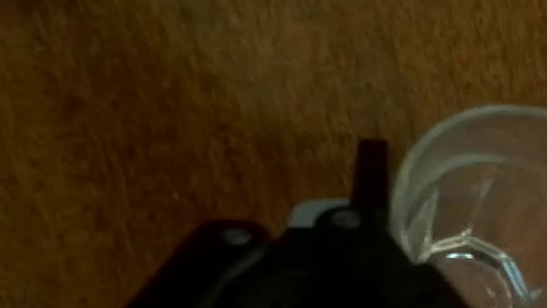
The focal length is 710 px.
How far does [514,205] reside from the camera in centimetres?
17.7

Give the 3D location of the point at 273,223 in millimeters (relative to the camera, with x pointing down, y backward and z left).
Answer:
(20, -209, -1)

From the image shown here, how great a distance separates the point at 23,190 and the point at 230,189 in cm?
5.3

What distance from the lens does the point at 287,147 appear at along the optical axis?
207 millimetres

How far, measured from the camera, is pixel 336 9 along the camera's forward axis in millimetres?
206

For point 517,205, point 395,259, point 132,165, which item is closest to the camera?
point 395,259

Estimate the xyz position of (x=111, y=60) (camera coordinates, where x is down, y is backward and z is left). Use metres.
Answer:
(-0.025, -0.192, 0.042)

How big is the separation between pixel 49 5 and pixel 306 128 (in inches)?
3.00

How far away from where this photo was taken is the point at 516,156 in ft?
0.55

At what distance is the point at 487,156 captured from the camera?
6.72 inches

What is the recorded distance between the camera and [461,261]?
190 mm

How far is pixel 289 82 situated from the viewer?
0.20m

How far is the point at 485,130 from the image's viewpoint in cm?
16.6

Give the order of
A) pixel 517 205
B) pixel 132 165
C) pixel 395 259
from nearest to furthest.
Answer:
1. pixel 395 259
2. pixel 517 205
3. pixel 132 165

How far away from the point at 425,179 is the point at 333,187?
0.05 metres

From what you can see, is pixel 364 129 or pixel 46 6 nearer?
pixel 46 6

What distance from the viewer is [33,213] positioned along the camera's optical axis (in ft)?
0.63

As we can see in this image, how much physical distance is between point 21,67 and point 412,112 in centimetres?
11.1

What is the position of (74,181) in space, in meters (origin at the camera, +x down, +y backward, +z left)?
(0.007, -0.194, 0.051)

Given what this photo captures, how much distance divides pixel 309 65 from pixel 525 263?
0.08 metres

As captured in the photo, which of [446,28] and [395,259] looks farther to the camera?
[446,28]

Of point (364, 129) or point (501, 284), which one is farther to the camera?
point (364, 129)

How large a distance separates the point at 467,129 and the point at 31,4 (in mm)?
114
